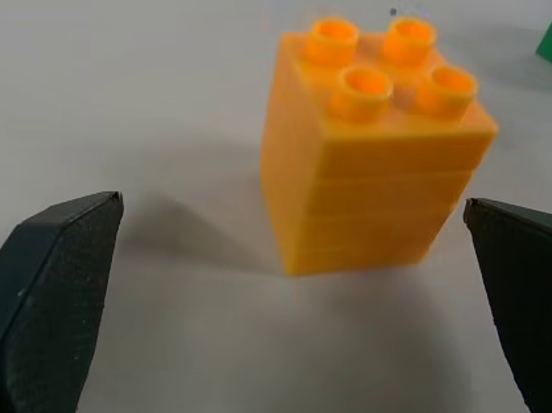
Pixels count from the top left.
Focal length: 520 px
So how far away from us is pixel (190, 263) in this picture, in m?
Close to 0.110 m.
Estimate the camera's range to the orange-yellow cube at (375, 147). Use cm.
8.9 cm from the camera.
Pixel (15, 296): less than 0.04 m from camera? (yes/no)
no
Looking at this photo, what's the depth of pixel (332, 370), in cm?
Close to 9.8 cm.
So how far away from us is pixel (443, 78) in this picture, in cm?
Maybe 9.7 cm.
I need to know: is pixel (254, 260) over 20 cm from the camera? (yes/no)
no
